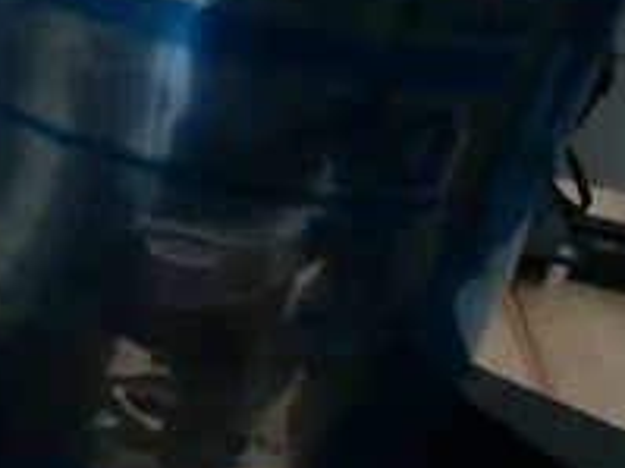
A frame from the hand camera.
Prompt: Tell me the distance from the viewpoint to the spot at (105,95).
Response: I'd say 6.4cm.

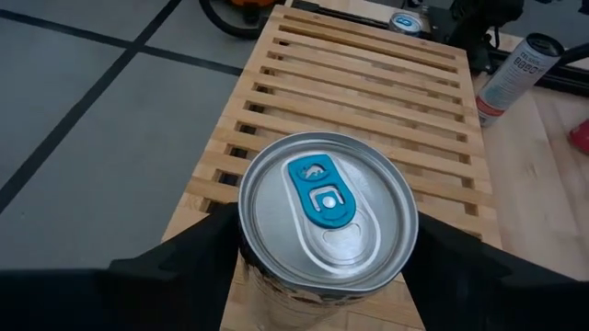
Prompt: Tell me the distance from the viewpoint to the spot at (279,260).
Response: I'd say 8.2cm.

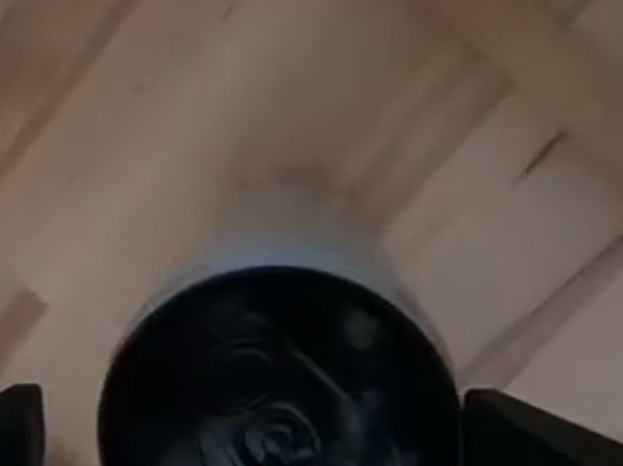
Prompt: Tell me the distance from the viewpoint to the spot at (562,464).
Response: I'd say 8.7cm.

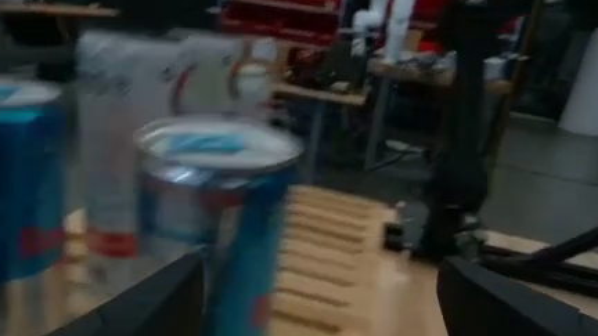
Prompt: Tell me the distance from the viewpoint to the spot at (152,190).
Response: I'd say 12.9cm.

